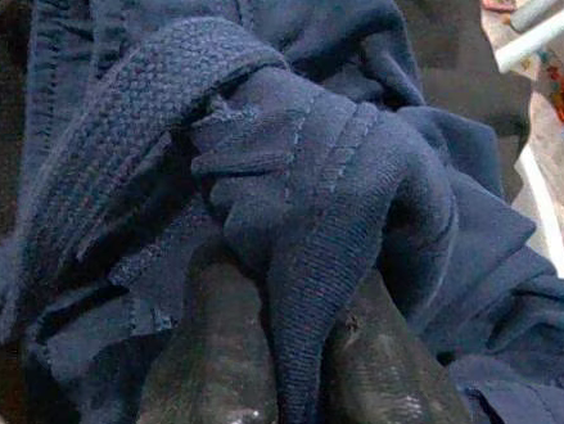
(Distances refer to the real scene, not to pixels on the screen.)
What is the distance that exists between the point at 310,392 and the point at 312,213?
0.80 inches

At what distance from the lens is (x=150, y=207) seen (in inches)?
3.51

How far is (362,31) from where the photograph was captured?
120 mm

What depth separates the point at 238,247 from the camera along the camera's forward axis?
0.063 meters

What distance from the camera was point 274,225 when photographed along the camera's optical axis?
0.198 feet

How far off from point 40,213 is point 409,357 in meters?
0.056

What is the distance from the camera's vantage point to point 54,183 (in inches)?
3.08

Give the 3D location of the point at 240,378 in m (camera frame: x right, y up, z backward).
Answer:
(-0.004, -0.017, -0.054)

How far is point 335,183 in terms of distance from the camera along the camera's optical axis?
0.191 feet

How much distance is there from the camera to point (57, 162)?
3.07 inches

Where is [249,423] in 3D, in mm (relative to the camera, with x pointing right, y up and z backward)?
(-3, -21, -51)

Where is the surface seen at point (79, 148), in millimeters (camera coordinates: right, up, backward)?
(-31, 10, -79)

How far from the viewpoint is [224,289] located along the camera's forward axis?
0.061 m

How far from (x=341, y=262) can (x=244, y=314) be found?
1.3 cm

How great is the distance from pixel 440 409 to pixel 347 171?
0.090 feet

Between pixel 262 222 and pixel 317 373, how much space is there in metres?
0.019

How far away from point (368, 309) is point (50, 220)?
0.052 metres

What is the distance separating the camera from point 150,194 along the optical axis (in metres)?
0.088
